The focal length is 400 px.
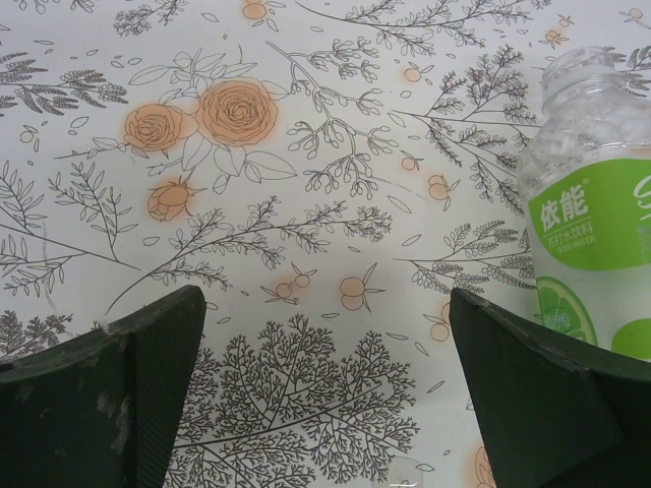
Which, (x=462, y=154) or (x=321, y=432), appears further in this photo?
(x=462, y=154)

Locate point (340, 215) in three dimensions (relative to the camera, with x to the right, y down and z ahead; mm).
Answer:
(9, -14, 190)

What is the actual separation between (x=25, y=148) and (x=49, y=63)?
4.8 cm

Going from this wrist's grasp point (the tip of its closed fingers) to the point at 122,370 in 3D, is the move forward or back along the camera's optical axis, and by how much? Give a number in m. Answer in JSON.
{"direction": "back", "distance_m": 0.056}

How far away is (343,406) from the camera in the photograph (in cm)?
16.6

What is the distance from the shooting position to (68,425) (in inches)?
2.93

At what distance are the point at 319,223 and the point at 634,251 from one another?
0.121 m

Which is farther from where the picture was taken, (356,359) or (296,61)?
(296,61)

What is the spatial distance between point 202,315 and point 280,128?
102mm

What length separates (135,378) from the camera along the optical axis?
99 mm

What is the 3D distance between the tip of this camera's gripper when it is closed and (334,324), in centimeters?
3.1

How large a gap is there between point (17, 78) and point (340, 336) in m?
0.199

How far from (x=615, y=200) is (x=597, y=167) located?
15 millimetres

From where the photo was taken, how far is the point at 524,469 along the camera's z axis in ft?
0.293

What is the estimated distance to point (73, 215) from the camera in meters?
0.177

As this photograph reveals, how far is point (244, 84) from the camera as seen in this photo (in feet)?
0.672

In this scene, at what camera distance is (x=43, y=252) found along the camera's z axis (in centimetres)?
17.1

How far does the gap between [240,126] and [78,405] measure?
0.150 metres

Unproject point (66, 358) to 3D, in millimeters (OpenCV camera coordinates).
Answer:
(-53, 24, 82)

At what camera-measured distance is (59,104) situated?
0.628 feet

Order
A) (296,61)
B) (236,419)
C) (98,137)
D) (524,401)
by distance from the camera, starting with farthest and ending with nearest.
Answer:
(296,61)
(98,137)
(236,419)
(524,401)

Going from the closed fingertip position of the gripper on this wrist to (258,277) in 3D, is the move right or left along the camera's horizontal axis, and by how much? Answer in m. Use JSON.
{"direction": "left", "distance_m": 0.029}

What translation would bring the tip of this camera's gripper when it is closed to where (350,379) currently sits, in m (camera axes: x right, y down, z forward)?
(0.011, 0.039, 0.020)

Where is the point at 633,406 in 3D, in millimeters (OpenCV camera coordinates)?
(45, 23, 57)

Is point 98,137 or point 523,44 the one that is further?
point 523,44

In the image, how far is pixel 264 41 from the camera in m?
0.214

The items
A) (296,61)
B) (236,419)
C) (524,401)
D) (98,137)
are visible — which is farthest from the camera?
(296,61)
